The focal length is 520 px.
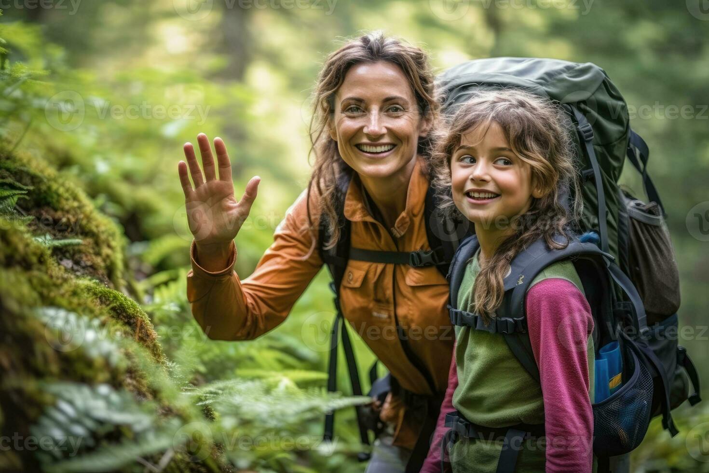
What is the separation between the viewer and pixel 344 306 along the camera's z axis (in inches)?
131

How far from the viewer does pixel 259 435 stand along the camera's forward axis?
115 inches

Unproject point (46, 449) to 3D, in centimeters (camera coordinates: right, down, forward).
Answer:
(-81, 56, 138)

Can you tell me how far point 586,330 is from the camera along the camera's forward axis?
225 centimetres

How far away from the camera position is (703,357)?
9602mm

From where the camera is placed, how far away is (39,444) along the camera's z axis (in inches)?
54.0

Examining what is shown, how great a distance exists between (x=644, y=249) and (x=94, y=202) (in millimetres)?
4039

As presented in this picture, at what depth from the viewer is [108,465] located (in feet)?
4.37

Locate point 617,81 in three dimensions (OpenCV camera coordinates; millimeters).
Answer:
(4265, -2510, 8477)

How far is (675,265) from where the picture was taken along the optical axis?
294 cm

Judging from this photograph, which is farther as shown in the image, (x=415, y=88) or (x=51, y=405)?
(x=415, y=88)

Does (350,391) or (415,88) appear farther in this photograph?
(350,391)

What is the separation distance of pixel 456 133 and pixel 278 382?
2.23 meters

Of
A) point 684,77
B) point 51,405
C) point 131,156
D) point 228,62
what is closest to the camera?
point 51,405

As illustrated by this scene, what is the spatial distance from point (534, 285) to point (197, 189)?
5.84 ft

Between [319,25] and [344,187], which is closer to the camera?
[344,187]

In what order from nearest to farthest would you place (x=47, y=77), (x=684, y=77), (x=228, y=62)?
(x=47, y=77) → (x=684, y=77) → (x=228, y=62)

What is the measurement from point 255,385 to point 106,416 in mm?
1083

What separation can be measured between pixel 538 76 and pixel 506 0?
7.43 m

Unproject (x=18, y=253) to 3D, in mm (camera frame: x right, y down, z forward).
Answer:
(-1074, 55, 1669)

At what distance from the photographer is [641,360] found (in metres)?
2.65

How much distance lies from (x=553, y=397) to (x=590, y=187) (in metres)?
1.17

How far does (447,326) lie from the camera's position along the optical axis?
305 centimetres
